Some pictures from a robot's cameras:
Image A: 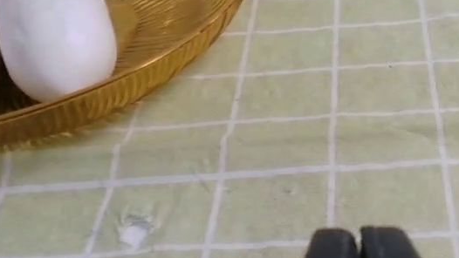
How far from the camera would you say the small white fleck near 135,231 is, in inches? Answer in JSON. {"result_in": 13.1}
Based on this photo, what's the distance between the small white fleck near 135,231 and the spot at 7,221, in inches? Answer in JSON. {"result_in": 2.3}
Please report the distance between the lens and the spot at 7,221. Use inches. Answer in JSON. {"result_in": 13.8}
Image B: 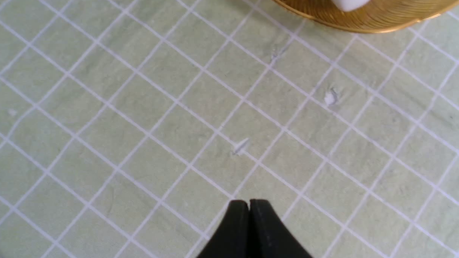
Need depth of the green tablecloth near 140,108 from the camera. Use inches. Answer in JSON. {"result_in": 12.5}
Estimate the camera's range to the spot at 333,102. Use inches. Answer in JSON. {"result_in": 12.7}
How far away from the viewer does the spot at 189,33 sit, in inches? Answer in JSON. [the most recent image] {"result_in": 13.1}
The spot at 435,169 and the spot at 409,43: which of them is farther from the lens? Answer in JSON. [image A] {"result": "spot at 409,43"}
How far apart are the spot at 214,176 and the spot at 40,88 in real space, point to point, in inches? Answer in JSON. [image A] {"result_in": 3.8}
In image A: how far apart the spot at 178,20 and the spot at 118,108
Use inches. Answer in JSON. {"result_in": 3.9}
